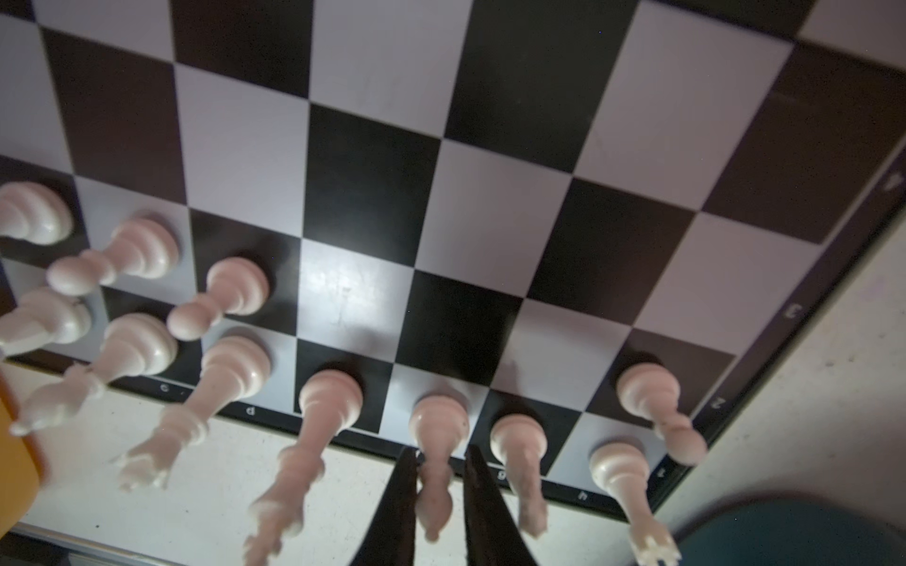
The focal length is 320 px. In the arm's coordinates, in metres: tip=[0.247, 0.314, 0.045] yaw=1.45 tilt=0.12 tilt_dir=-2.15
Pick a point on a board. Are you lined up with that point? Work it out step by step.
Board: pixel (526, 197)
Going straight down, the gripper lands at: (432, 463)
Offset right in the picture ~ 0.022 m
Offset up in the picture ~ 0.071 m
Picture right, in the arm's axes = (cos(yaw), sin(yaw)) = (cos(1.45), sin(1.45)) = (0.121, 0.993)
Picture up, in the arm's axes = (-sin(yaw), cos(yaw)) = (-0.993, 0.121)
Move = offset right * picture right + offset up * picture up = 0.022 * (0.121, 0.993) + 0.071 * (-0.993, 0.121) = (-0.068, 0.030) m
Target = tip + move = (0.247, 0.314) + (-0.068, 0.030) = (0.179, 0.344) m
Distance to move = sqrt((-0.068)**2 + 0.030**2) = 0.074 m
Lined up (within 0.02 m)? 0.074 >= 0.02, so no
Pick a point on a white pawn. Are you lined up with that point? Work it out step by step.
White pawn: pixel (237, 293)
Going straight down, the gripper lands at: (432, 463)
Offset right in the picture ~ -0.052 m
Offset up in the picture ~ 0.047 m
Picture right, in the arm's axes = (cos(yaw), sin(yaw)) = (cos(1.45), sin(1.45)) = (0.121, 0.993)
Picture up, in the arm's axes = (-sin(yaw), cos(yaw)) = (-0.993, 0.121)
Move = offset right * picture right + offset up * picture up = -0.052 * (0.121, 0.993) + 0.047 * (-0.993, 0.121) = (-0.053, -0.046) m
Target = tip + move = (0.247, 0.314) + (-0.053, -0.046) = (0.194, 0.268) m
Distance to move = sqrt((-0.053)**2 + (-0.046)**2) = 0.070 m
Lined up (within 0.02 m)? 0.070 >= 0.02, so no
